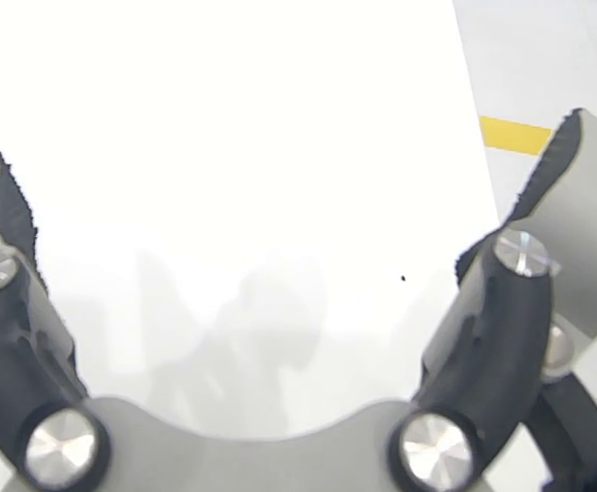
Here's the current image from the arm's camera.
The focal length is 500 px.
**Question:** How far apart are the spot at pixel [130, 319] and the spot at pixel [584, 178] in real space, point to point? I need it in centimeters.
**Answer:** Approx. 16.9 cm

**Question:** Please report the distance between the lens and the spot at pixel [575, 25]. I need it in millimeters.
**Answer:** Approx. 1546 mm

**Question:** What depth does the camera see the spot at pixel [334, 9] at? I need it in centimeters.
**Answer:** Approx. 29.1 cm

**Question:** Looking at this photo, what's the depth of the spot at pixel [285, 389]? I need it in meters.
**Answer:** Approx. 0.212 m

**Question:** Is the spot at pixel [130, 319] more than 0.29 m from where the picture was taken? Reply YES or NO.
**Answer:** NO

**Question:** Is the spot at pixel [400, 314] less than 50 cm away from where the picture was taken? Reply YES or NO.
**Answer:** YES

